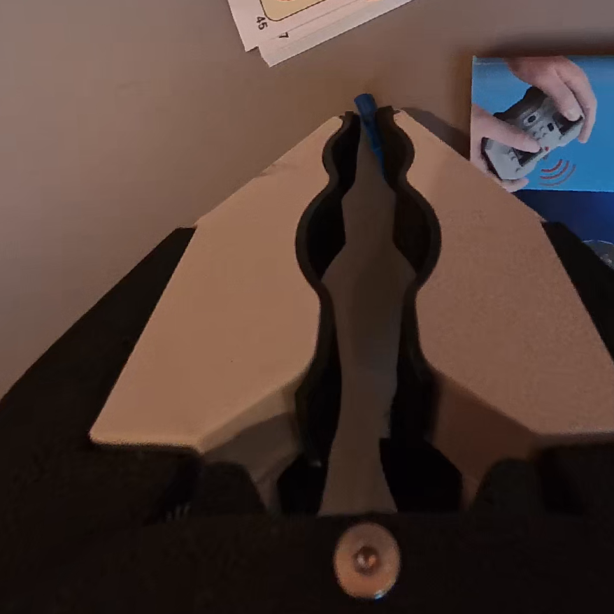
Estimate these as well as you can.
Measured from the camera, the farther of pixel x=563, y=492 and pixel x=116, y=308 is pixel x=116, y=308.
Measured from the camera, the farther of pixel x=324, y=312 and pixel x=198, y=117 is pixel x=198, y=117.
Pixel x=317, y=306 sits 8.4 cm from the camera.
